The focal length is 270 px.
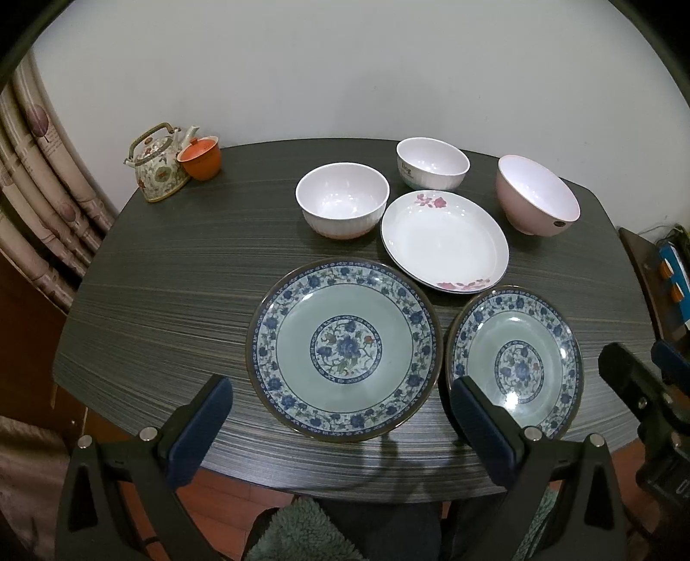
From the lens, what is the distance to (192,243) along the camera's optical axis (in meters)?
0.345

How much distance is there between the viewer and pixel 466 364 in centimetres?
23.8

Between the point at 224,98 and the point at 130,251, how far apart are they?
344 millimetres

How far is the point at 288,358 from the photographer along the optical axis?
252mm

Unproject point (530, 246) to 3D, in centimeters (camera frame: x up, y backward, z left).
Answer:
(7.5, -31.6, -28.0)

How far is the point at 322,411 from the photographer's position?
225mm

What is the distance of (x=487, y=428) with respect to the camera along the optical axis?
0.236 ft

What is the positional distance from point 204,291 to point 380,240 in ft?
0.761

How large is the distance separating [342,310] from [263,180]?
27.9 centimetres

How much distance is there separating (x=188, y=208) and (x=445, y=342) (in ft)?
1.449

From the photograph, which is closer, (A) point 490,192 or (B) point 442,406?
(B) point 442,406

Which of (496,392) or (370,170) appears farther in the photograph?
(370,170)

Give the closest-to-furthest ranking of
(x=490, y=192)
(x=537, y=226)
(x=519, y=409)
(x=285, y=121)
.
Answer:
(x=519, y=409) → (x=537, y=226) → (x=490, y=192) → (x=285, y=121)

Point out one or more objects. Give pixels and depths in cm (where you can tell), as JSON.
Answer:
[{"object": "orange cup", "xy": [201, 158], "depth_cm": 36.7}, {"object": "pink bowl", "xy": [537, 201]}, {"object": "small white bowl", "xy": [432, 162], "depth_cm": 36.8}, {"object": "curtain", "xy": [39, 181]}, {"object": "smaller blue-patterned plate", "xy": [515, 361], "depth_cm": 23.7}, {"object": "large blue-patterned plate", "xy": [344, 348], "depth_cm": 25.7}]

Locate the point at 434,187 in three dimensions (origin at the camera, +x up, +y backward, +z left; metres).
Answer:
(0.150, -0.329, -0.128)

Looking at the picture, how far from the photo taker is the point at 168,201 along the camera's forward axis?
405mm

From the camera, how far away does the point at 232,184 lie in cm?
40.5

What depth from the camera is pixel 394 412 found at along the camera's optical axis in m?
0.216
